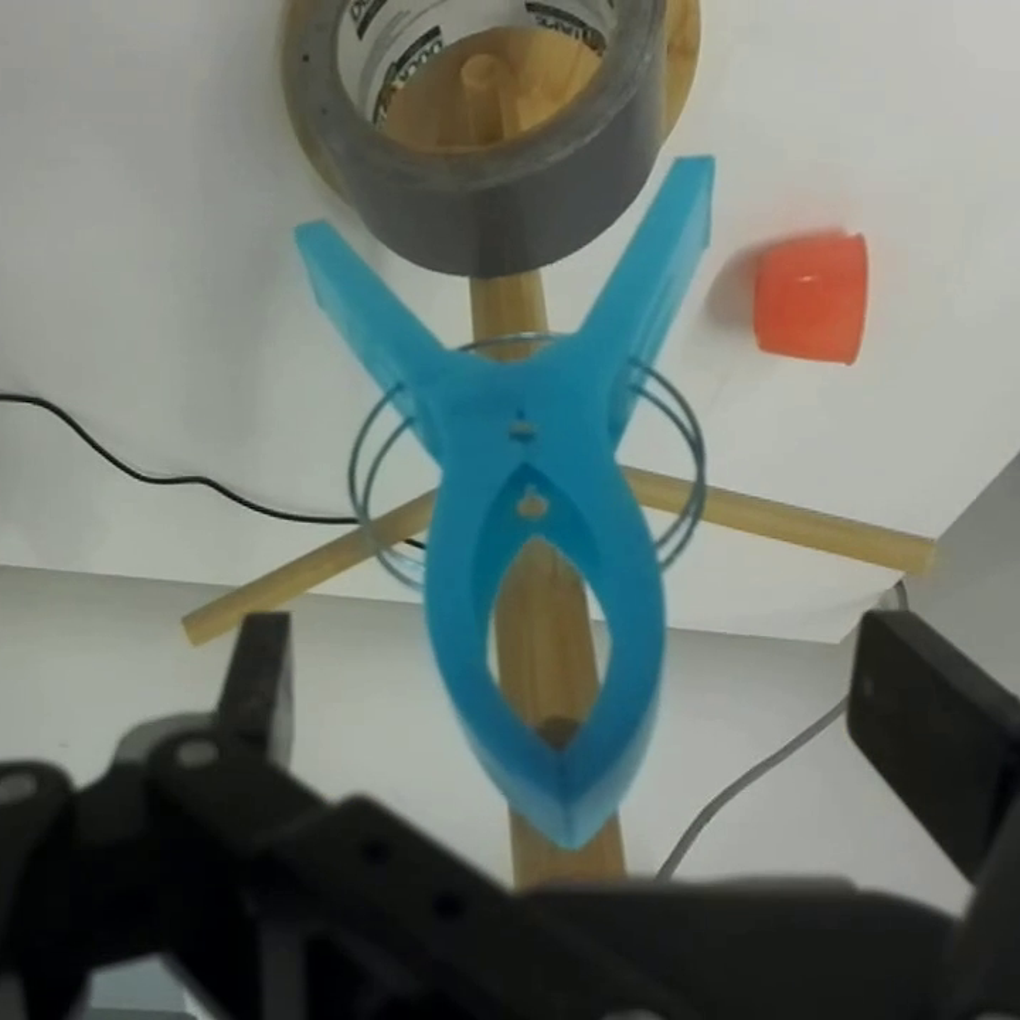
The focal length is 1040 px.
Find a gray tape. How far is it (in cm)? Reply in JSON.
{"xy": [480, 214], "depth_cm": 28.5}
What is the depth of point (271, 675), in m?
0.135
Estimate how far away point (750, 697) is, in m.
0.721
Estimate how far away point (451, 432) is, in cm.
17.0
